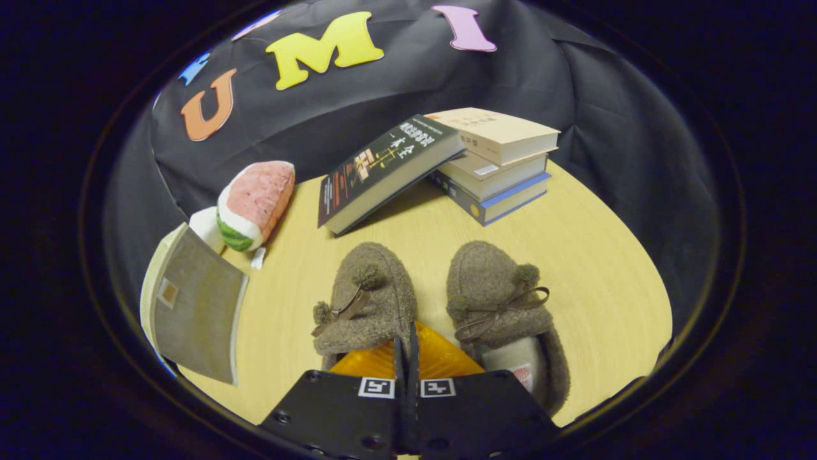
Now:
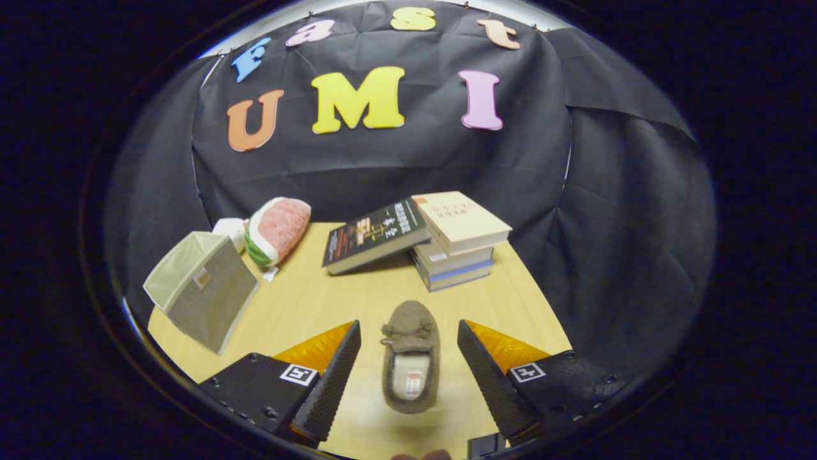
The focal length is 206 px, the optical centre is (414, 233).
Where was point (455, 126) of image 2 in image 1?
[445, 49]
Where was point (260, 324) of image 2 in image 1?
[261, 332]
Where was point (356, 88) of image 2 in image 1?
[318, 38]
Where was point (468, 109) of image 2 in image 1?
[455, 35]
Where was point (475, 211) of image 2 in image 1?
[505, 118]
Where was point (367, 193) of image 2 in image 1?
[359, 132]
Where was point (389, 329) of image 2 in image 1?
[462, 306]
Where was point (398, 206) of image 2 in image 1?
[404, 125]
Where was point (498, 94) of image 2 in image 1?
[481, 23]
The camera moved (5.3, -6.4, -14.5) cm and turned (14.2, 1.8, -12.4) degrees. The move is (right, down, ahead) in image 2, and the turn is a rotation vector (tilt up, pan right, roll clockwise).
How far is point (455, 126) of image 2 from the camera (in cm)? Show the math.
Match in image 1: (445, 49)
Lens distortion: too large to triangulate
Estimated depth ≈ 66.2 cm
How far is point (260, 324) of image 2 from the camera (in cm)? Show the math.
Match in image 1: (261, 332)
Lens distortion: too large to triangulate
Estimated depth ≈ 29.3 cm
